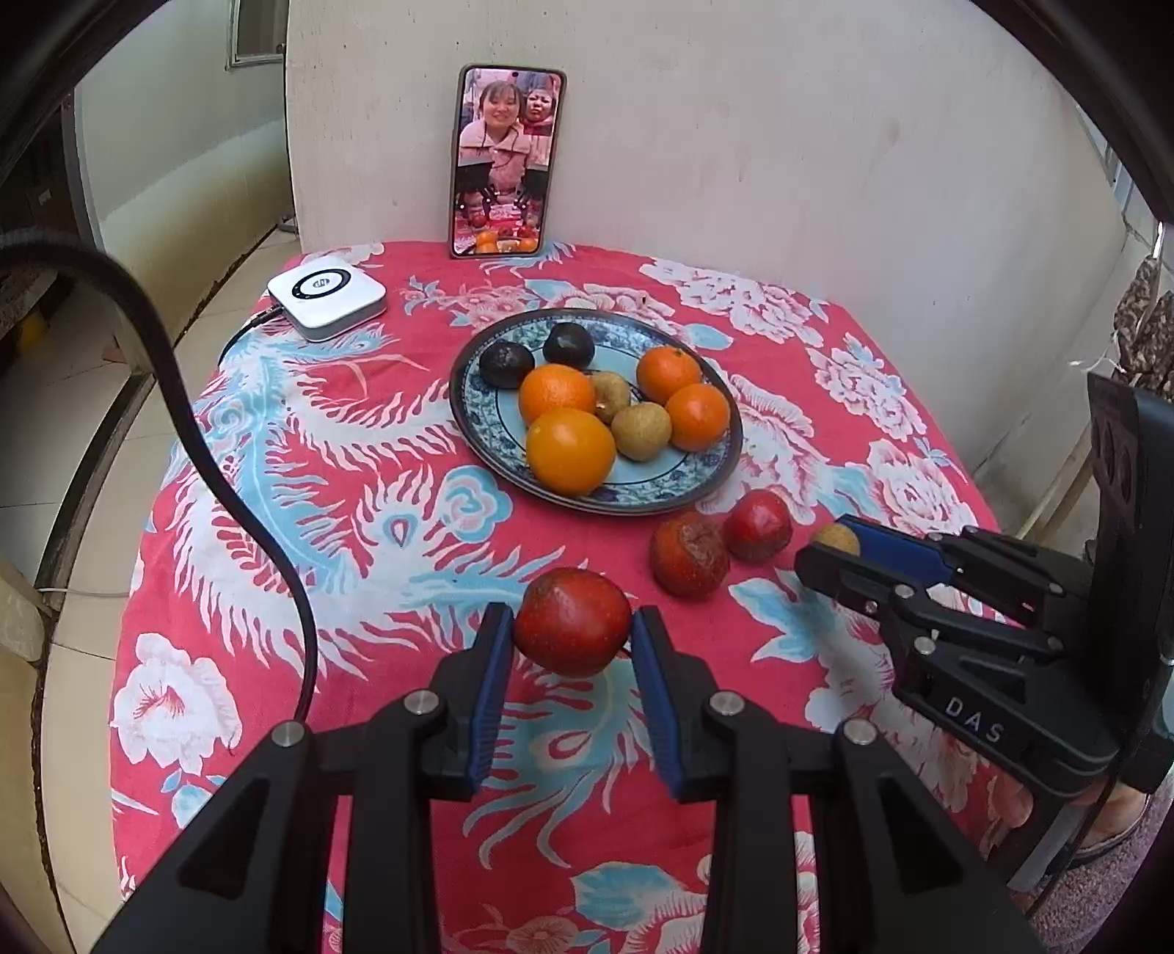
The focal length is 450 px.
To bring the camera into contact with one of the red fruit @ column 572, row 621 or the tan round fruit @ column 642, row 428, which needs more travel? the tan round fruit
If you set aside whichever of the tan round fruit @ column 642, row 428 and the phone is farther from the camera, is the tan round fruit @ column 642, row 428 what remains? yes
